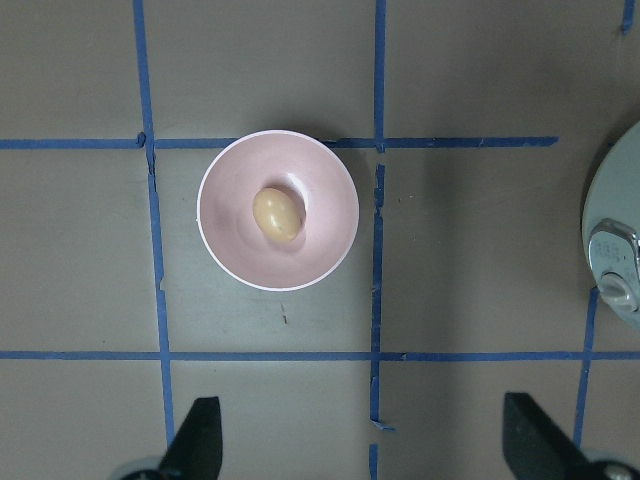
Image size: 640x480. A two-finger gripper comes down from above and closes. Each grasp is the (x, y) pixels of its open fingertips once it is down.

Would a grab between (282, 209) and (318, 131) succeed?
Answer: Yes

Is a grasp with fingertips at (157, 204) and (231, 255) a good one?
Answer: No

